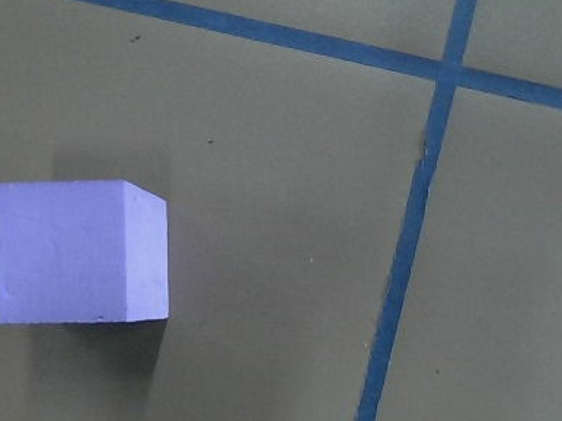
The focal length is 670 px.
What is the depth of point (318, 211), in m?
0.341
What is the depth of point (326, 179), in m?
0.340
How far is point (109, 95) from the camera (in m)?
0.344
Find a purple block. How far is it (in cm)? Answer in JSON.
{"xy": [76, 251], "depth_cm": 28.3}
